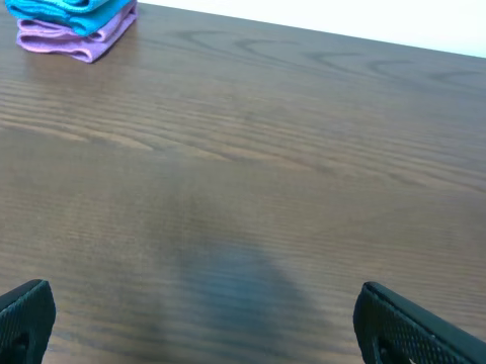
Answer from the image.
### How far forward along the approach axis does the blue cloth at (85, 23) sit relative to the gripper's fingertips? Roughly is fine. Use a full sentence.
Only counting the approach direction, the blue cloth at (85, 23) is forward of the fingertip plane by 35 cm.

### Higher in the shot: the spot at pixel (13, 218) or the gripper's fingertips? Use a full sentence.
In the shot, the spot at pixel (13, 218) appears higher than the gripper's fingertips.

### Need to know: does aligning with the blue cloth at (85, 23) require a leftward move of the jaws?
Yes.

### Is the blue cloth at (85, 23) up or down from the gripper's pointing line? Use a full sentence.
In the tool frame, the vertical direction toward the blue cloth at (85, 23) is up.

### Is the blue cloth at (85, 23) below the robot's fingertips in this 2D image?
No.

